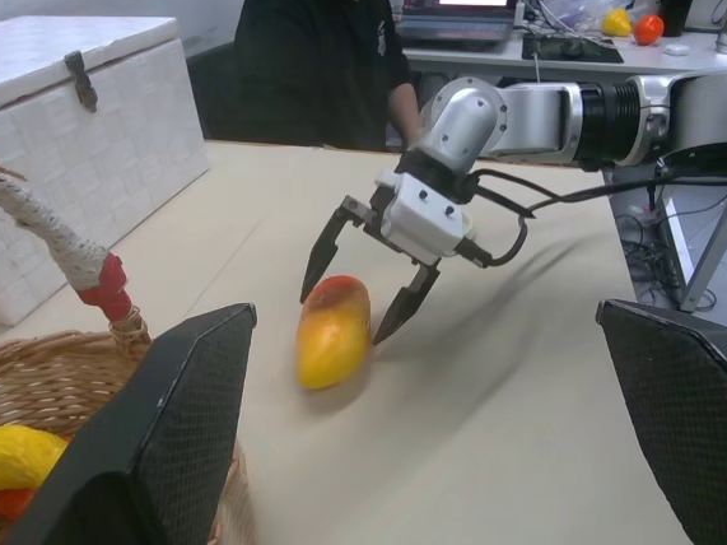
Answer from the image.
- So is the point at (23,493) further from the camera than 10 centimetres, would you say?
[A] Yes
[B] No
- [A] Yes
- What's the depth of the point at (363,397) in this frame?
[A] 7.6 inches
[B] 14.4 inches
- [B] 14.4 inches
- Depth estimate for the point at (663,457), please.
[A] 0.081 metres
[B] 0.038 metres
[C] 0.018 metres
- [A] 0.081 metres
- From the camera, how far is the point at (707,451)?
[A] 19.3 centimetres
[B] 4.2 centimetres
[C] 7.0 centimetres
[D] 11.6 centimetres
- [C] 7.0 centimetres
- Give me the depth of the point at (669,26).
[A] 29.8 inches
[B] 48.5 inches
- [B] 48.5 inches
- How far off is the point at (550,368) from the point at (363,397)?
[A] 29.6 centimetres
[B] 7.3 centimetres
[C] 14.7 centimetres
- [C] 14.7 centimetres
